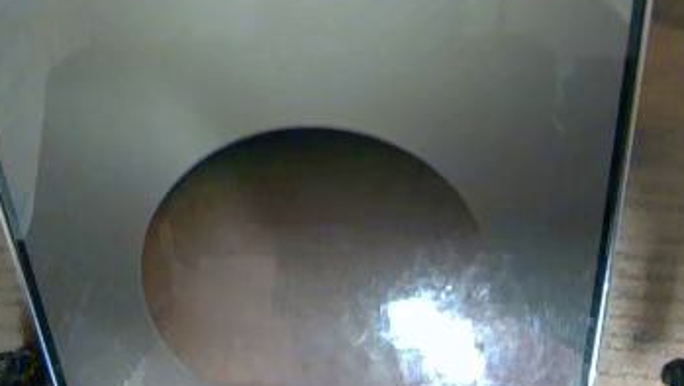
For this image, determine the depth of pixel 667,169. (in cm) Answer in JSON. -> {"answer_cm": 8.9}
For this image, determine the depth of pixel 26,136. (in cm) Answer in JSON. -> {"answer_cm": 8.0}
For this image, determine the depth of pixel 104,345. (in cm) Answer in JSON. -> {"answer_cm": 9.4}
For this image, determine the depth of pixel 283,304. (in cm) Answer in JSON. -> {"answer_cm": 9.1}
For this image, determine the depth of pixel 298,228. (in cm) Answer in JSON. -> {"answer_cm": 8.6}
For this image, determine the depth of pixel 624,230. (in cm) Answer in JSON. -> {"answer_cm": 9.3}
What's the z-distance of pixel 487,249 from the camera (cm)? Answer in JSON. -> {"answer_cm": 8.7}
